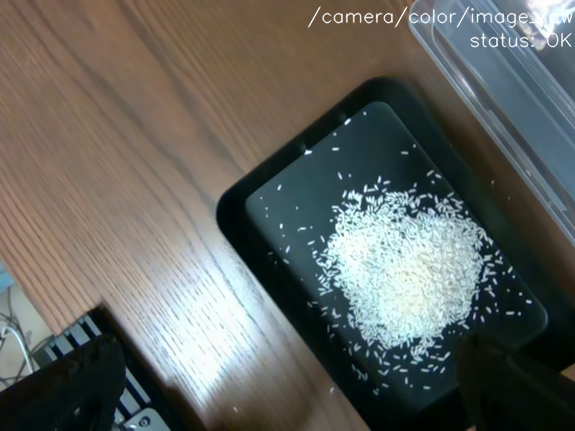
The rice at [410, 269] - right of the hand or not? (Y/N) Y
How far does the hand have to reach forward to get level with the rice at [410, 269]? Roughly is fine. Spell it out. twenty-two centimetres
